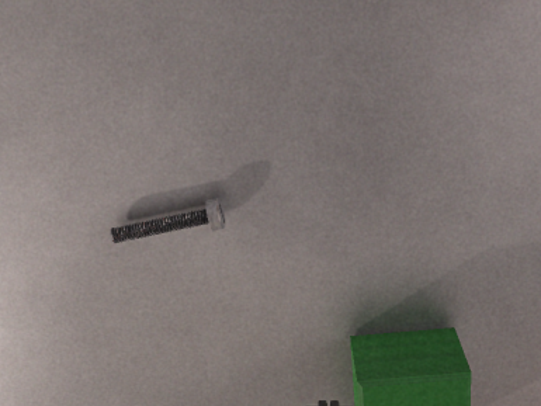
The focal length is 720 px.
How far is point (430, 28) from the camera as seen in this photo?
15.6 centimetres

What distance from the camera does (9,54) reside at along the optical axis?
0.16m

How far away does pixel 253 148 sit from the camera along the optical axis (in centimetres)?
16.8

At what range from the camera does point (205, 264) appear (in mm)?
183

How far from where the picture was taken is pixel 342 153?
169 mm

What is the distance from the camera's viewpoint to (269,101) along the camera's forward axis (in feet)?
0.54

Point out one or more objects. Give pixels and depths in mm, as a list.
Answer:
- block (412,403): 176 mm
- bolt (173,222): 171 mm

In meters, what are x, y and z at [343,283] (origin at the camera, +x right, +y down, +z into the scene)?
(0.019, 0.020, 0.185)

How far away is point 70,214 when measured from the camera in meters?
0.18

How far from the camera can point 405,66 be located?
6.28 inches

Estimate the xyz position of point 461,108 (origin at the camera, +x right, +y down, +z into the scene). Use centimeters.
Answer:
(4.4, -2.2, 16.4)
